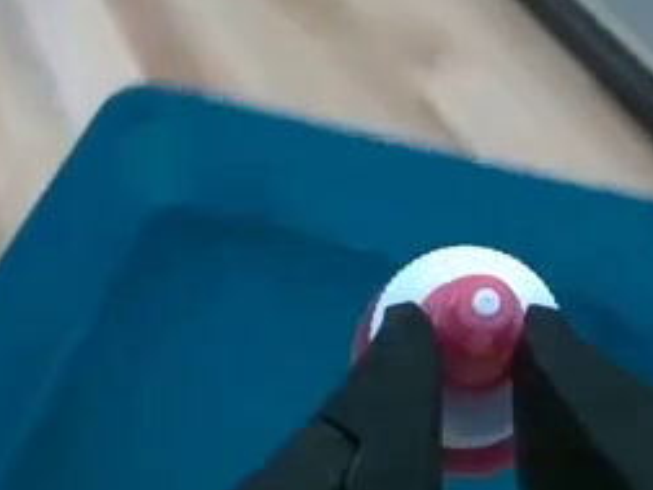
Question: What distance is point 610,115 from the camera at? (Unit: metres)
Answer: 0.450 m

Question: Give me the depth of point 488,304. (Unit: metres)
Answer: 0.106 m

Question: Need depth of point 257,84 from the camera. (Unit: metres)
Answer: 0.458 m

Question: Camera distance of point 169,475? (Unit: metres)
Answer: 0.329 m

Question: What depth does the camera see point 231,317 at? (Unit: metres)
Answer: 0.371 m

Question: How much farther away does point 190,50 sit than point 351,390? (Unit: metres)
Answer: 0.390 m

